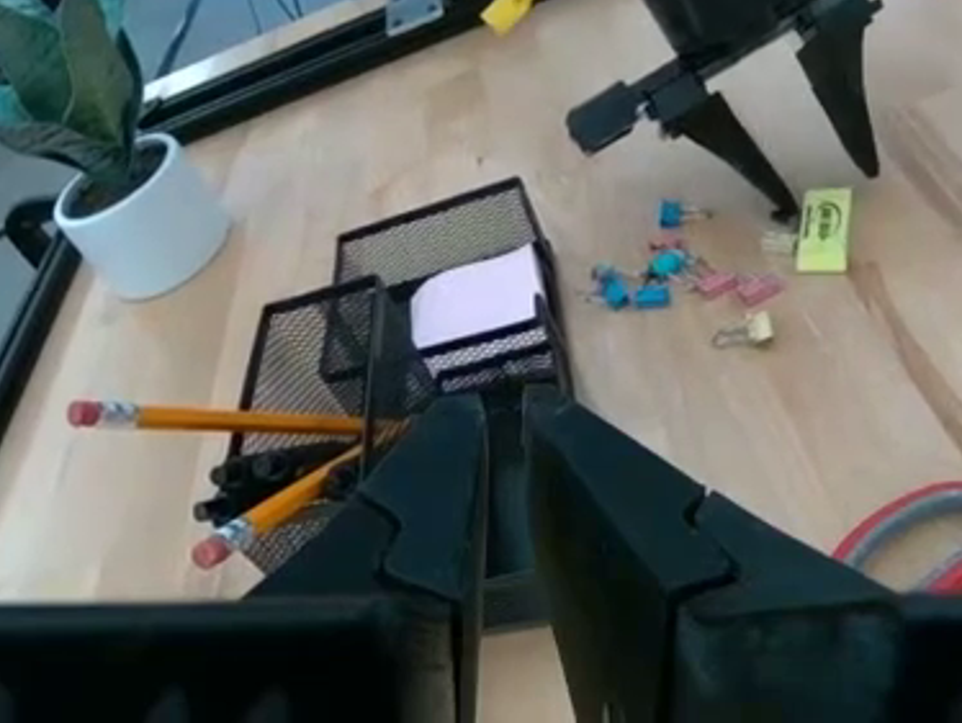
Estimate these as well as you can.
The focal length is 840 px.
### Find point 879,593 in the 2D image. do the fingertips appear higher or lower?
In the 2D image, the fingertips appear higher than point 879,593.

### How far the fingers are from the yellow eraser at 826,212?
I estimate 0.338m.

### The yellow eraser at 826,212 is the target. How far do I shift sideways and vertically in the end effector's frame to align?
Move 0.181m to the right and 0.053m down.

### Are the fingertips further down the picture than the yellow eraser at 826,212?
Yes.

